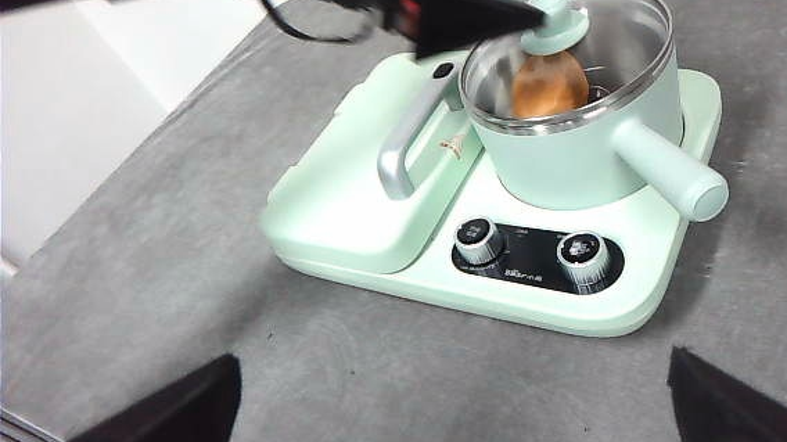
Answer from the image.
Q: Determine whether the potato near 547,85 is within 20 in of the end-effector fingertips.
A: yes
